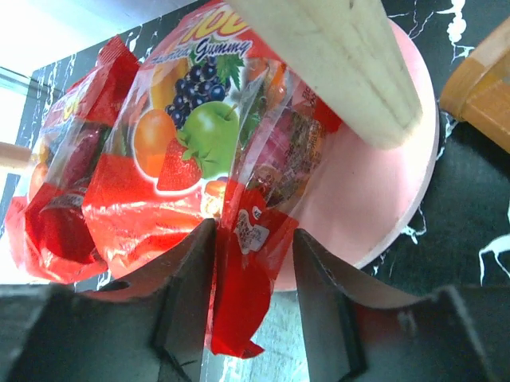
How big is the sideways gap from the hand to the red candy bag near [52, 243], and which way? Answer in a sentence.
The horizontal offset in the image from the tool tip to the red candy bag near [52, 243] is 5.0 in to the left.
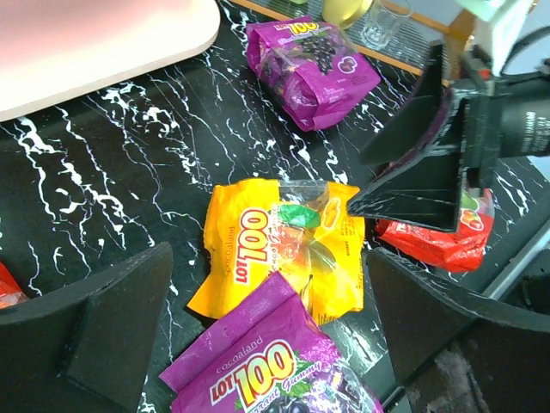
How big is the sideways gap from the hand to the red candy bag near [457, 253], and which way? Answer in a sentence.
The horizontal offset in the image from the tool tip to the red candy bag near [457, 253] is 8.6 in to the right.
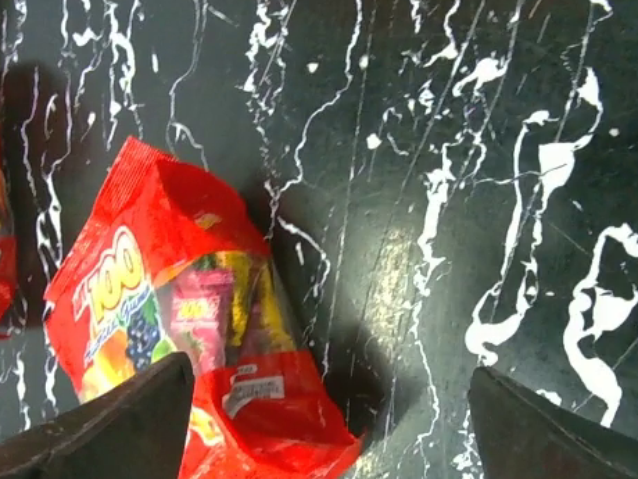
How big is the sideways gap from the hand to the red candy bag near [167, 271], and which way? Answer in a sentence.
The horizontal offset in the image from the tool tip to the red candy bag near [167, 271] is 2.7 in to the left.
